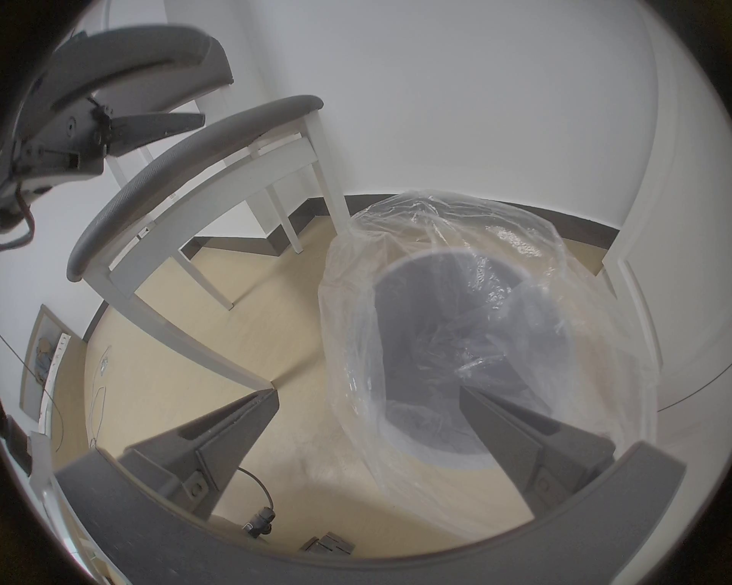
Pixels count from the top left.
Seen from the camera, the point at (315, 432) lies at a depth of 33 centimetres.
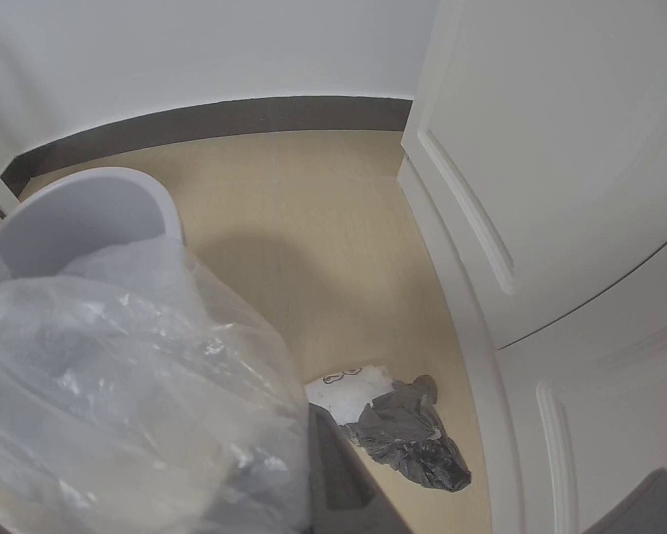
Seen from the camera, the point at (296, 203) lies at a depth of 48 centimetres.
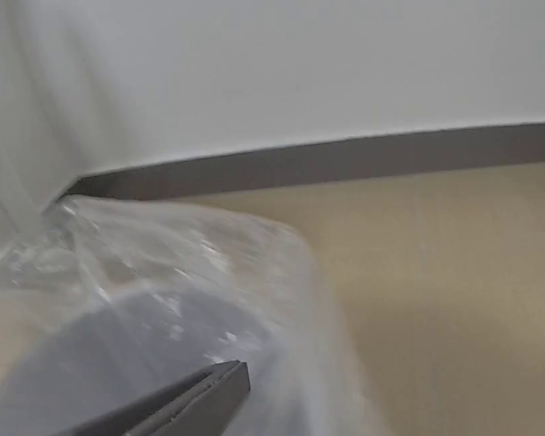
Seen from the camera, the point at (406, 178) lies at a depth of 63 centimetres.
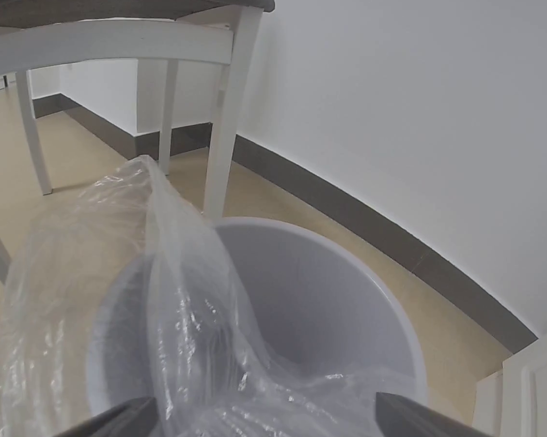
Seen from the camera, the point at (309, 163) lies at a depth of 72 centimetres.
